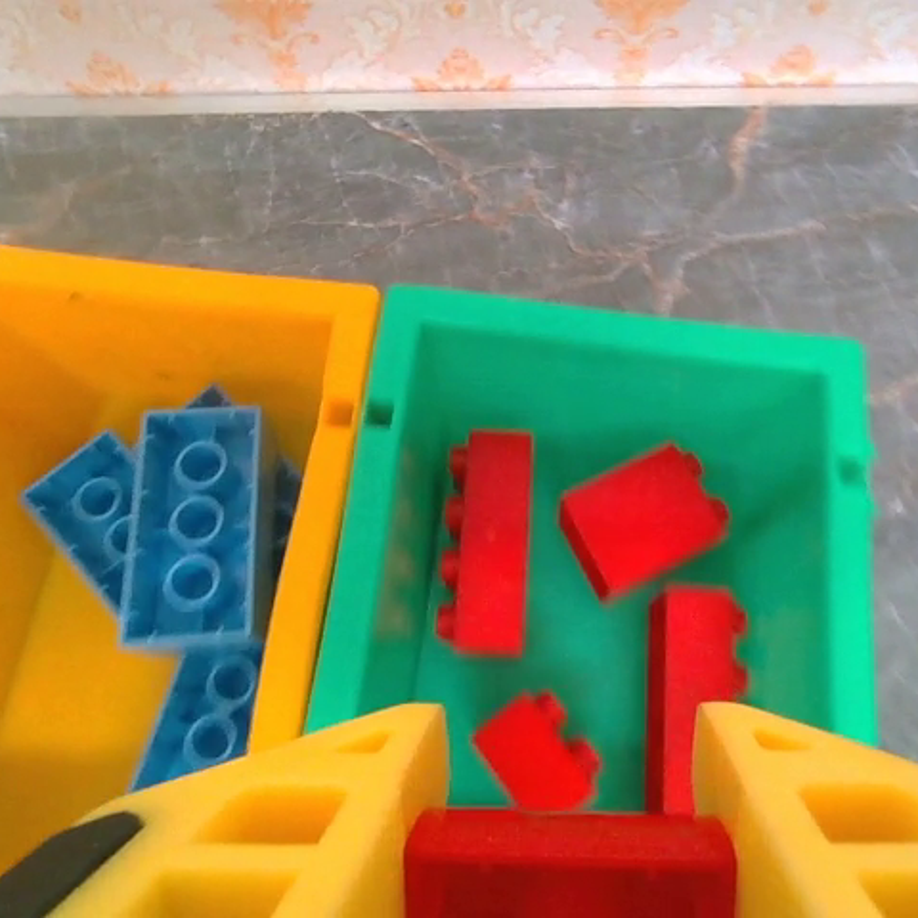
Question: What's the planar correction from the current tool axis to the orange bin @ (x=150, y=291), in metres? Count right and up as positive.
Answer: -0.104, 0.029

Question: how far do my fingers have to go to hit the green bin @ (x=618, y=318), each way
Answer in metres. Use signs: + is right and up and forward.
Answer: 0.012, 0.023, 0.114

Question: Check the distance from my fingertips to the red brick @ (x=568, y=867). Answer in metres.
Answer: 0.021

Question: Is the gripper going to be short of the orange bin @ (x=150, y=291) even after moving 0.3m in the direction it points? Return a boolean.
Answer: false

